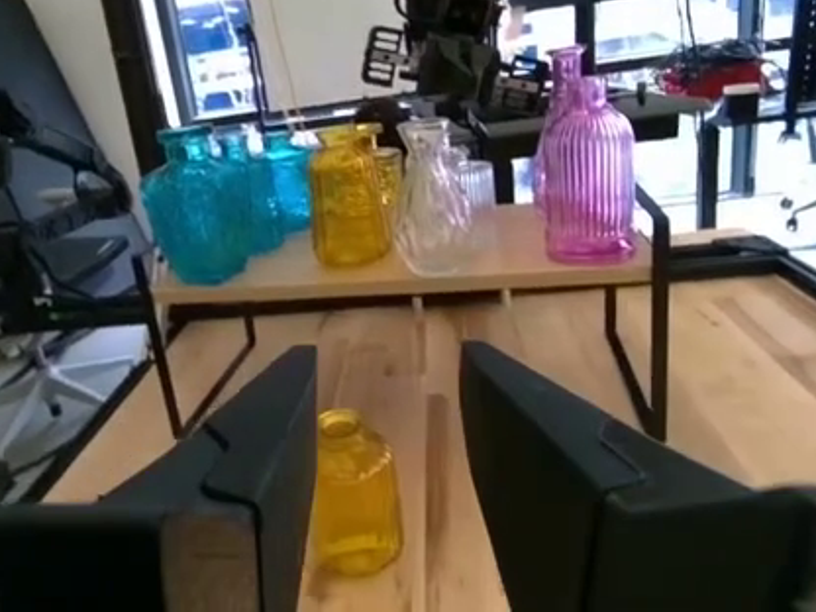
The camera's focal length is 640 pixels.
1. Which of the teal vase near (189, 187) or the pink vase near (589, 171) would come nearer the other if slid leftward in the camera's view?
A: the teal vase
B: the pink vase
B
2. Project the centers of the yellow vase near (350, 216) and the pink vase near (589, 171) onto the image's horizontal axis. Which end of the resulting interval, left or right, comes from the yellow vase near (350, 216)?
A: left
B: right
A
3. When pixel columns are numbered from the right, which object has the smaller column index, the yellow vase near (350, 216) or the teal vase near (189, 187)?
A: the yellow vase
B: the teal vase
A
